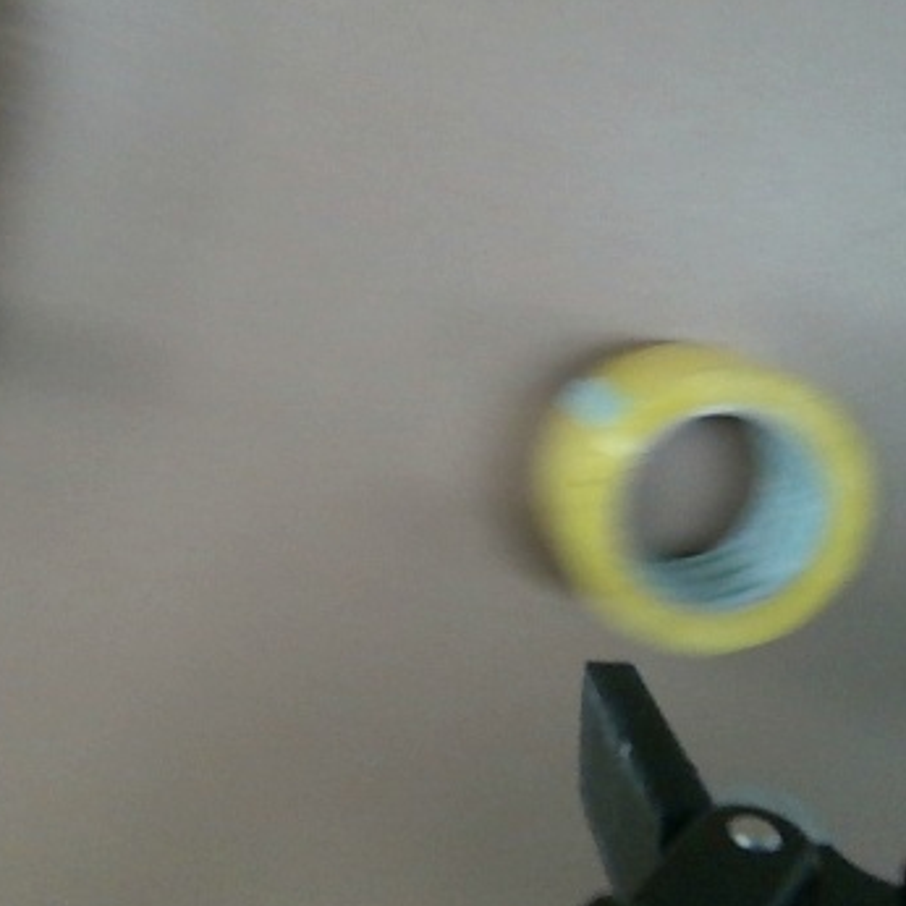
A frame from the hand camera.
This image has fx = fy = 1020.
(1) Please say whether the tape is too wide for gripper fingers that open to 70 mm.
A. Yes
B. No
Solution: A
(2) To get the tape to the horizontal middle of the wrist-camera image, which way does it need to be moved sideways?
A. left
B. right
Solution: A
